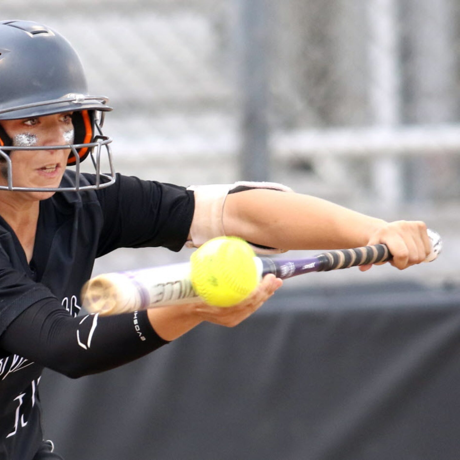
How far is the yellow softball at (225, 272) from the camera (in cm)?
1067.6
